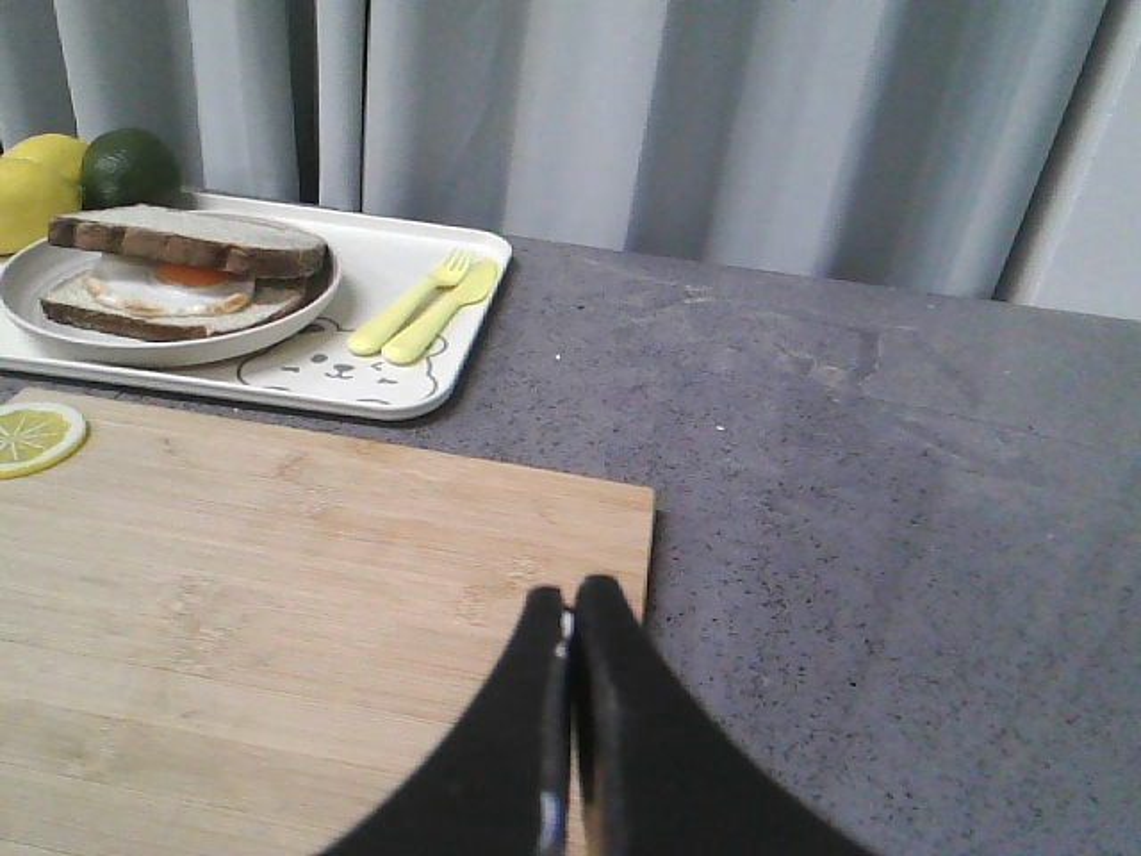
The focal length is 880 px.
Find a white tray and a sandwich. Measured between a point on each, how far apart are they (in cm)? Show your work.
White tray: at (311, 373), depth ≈ 51.6 cm
Sandwich: at (175, 275), depth ≈ 53.7 cm
Offset in the image plane ≈ 10.6 cm
Depth offset = 53.7 - 51.6 = 2.1 cm
Total distance = √(offset in the image plane² + depth offset²) = √(10.6² + 2.1²) = 10.8 cm
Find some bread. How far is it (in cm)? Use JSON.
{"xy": [204, 239], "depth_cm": 51.9}
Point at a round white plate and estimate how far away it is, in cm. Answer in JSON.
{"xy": [41, 266], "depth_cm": 56.9}
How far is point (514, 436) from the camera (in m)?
0.485
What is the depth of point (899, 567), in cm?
42.0
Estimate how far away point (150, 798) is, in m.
0.276
